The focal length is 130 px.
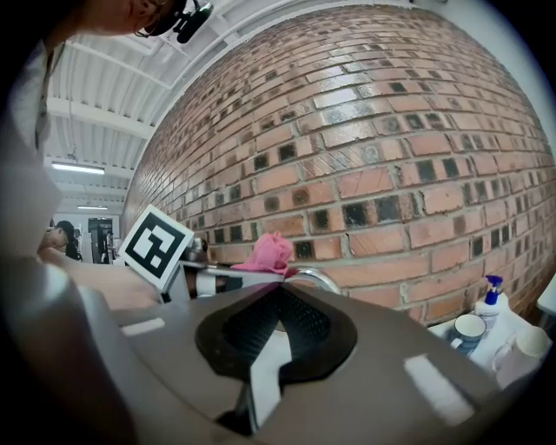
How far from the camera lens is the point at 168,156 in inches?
26.73

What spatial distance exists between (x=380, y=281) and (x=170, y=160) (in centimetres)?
111.0

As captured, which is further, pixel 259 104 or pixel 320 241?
pixel 259 104

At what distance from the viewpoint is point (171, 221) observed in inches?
4.34

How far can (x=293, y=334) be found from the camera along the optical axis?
0.085 m

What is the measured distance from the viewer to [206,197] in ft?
1.446

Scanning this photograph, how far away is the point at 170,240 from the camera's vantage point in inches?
4.07

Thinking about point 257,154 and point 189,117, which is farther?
point 189,117

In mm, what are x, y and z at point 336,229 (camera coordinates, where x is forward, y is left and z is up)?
(257, -117, -21)

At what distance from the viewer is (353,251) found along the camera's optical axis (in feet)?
0.793

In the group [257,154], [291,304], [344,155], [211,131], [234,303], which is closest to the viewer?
[234,303]

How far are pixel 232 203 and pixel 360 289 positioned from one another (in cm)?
39.8

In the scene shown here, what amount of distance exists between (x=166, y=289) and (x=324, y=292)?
0.139m

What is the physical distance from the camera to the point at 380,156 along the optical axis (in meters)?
0.216

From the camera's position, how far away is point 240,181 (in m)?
0.370

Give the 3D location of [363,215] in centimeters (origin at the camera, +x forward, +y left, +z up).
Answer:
(23.4, -16.5, 0.9)

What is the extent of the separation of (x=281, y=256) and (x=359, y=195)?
19.8 centimetres

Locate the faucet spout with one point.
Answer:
(317, 276)

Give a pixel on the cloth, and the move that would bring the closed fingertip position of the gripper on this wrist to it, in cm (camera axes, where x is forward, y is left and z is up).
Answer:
[268, 251], offset (6.1, 0.8, 1.2)
